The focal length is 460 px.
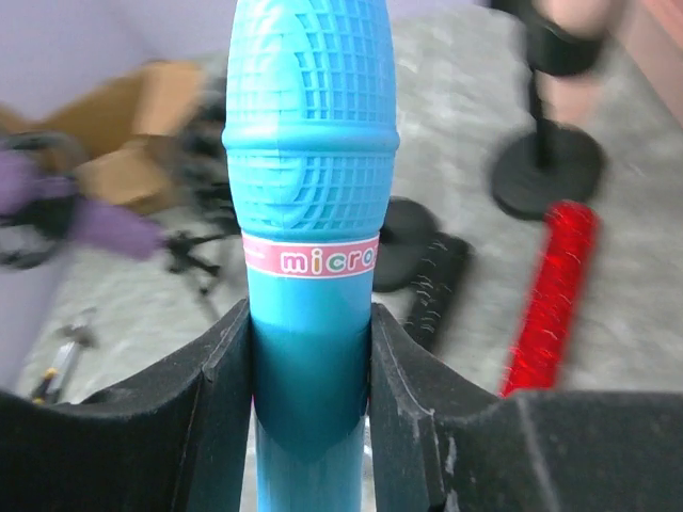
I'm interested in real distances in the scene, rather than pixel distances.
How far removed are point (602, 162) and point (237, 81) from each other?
432 millimetres

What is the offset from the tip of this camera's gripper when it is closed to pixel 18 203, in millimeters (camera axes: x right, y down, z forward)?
(-196, -52, 138)

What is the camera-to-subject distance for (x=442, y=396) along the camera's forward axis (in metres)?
0.08

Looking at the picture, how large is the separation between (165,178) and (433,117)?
1.131 ft

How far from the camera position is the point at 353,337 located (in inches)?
4.76

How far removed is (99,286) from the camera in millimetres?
682

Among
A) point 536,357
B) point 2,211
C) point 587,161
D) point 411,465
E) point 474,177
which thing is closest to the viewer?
point 411,465

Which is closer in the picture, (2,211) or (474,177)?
(2,211)

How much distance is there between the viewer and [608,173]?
441 mm

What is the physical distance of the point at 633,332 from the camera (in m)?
0.38

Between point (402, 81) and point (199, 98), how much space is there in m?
0.26

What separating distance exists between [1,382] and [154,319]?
0.928ft

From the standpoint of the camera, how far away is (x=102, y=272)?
2.266ft

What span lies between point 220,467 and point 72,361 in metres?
0.66

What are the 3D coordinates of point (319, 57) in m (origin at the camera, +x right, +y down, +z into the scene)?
(-0.005, -0.043, 0.099)

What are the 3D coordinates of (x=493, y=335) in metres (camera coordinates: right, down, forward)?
(0.138, 0.073, 0.426)

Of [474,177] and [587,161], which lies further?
[474,177]

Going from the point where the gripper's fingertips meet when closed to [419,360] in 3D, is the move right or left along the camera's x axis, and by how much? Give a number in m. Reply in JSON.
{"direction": "right", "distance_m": 0.025}

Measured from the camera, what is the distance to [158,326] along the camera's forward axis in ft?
1.97

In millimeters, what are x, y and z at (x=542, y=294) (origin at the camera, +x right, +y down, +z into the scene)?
(169, 33, 393)

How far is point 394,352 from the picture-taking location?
0.10m

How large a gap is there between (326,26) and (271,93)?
0.02 metres

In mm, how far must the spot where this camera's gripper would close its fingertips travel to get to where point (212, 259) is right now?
485

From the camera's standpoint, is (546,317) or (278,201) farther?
(546,317)

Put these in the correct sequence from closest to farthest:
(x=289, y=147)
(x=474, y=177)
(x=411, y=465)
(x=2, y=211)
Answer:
(x=411, y=465)
(x=289, y=147)
(x=2, y=211)
(x=474, y=177)

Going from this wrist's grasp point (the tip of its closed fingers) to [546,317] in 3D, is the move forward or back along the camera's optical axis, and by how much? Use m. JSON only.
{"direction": "forward", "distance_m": 0.234}

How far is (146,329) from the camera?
1.993 ft
